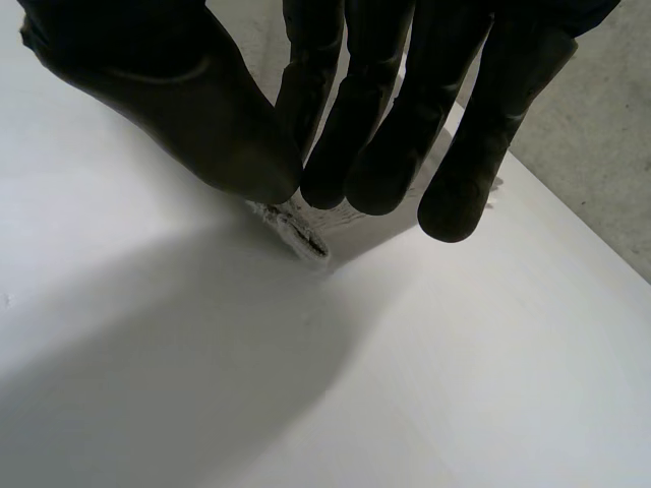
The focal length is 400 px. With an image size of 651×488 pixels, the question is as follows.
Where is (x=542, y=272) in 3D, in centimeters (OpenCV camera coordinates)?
(19.8, 2.9, 35.7)

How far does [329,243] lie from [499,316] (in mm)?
134

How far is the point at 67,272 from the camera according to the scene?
0.137 m

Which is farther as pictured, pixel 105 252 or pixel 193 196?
pixel 193 196

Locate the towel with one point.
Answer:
(296, 229)

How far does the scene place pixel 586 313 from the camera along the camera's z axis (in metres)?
0.352

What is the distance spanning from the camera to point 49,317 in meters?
0.125

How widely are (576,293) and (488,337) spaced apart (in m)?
0.183

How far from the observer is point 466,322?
24.4 centimetres

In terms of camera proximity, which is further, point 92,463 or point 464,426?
point 464,426

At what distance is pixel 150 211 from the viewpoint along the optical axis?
0.567 feet

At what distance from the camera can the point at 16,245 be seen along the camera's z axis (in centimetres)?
13.4

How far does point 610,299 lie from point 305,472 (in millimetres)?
414

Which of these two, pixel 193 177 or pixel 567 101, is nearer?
pixel 193 177

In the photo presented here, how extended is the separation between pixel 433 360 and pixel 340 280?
0.209ft

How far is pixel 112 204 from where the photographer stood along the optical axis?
165 mm

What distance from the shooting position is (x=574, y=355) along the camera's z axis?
0.950 ft

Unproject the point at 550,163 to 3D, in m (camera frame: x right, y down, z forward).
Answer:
(0.338, -0.115, 0.588)
